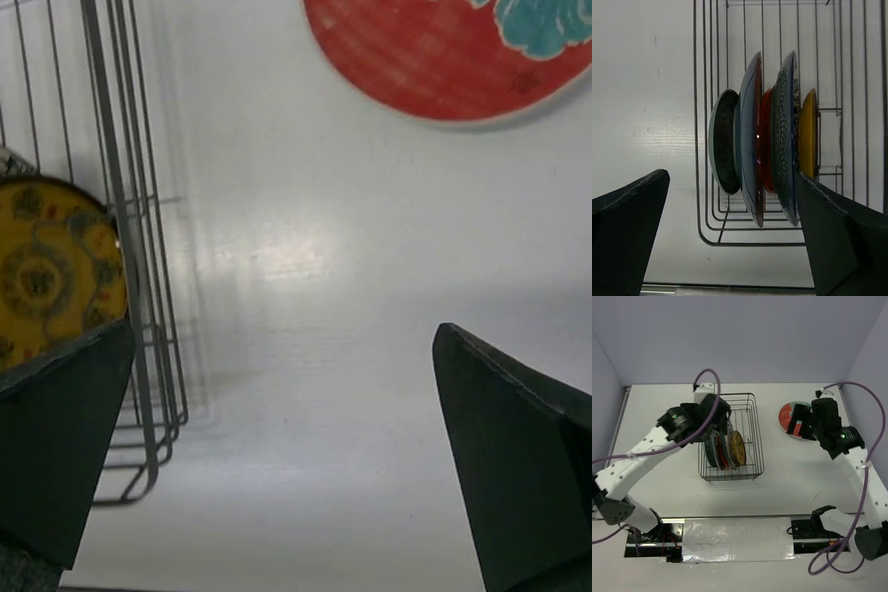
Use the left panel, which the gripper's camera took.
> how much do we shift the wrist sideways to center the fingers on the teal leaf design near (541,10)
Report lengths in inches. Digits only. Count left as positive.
-6.2
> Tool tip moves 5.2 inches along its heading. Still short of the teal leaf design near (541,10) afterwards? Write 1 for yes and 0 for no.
1
